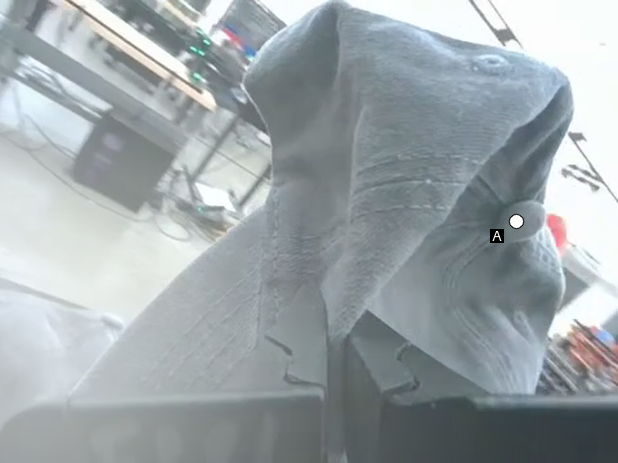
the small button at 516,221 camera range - 12 cm
